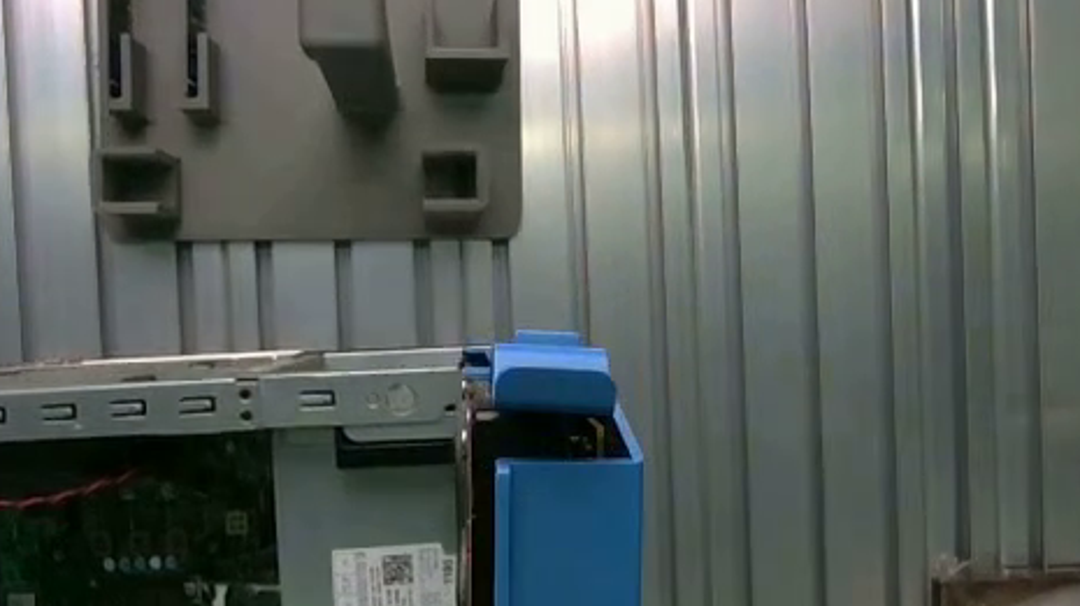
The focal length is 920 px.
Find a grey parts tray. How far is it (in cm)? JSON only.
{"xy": [240, 114], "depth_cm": 45.4}
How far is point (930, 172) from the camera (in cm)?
47.9
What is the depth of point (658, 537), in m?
0.477
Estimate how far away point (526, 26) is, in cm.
46.7
